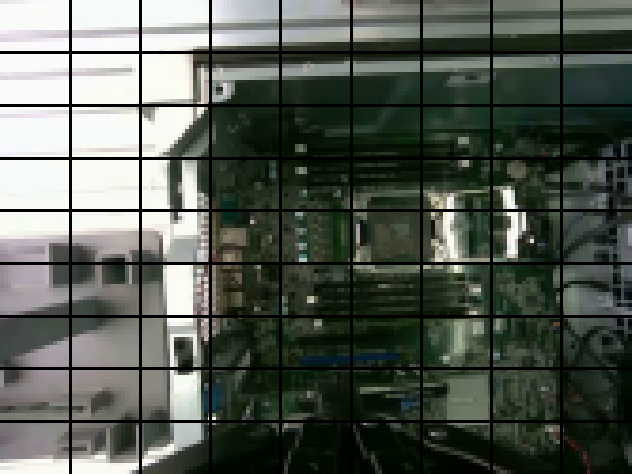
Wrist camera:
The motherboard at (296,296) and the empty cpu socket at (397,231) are 11 centimeters apart.
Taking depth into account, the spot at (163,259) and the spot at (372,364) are 22 centimeters apart.
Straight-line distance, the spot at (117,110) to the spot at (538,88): 37 centimeters.
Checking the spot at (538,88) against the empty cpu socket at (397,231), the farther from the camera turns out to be the empty cpu socket at (397,231).
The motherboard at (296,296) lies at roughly 36 centimeters from the camera.
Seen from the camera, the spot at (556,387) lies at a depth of 36 centimeters.
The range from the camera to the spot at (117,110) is 38 centimeters.
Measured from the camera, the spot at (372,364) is 34 centimeters away.
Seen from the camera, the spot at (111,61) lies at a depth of 38 centimeters.
